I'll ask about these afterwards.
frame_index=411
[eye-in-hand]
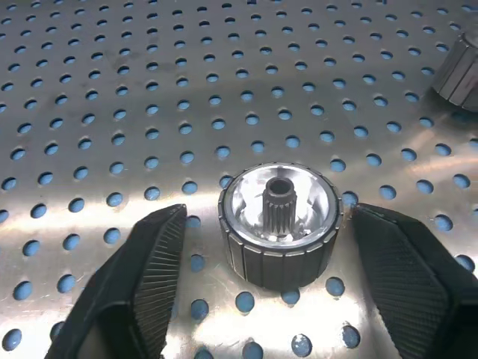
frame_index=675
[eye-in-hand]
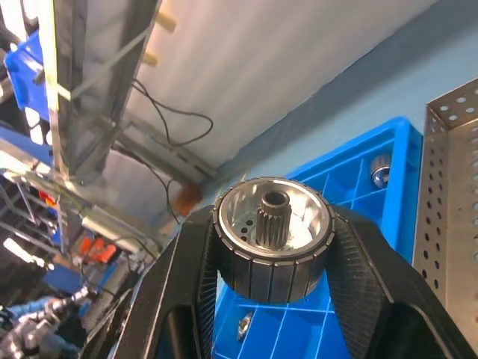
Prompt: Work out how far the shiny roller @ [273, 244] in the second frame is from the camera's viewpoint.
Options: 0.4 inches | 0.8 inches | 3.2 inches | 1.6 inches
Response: 3.2 inches

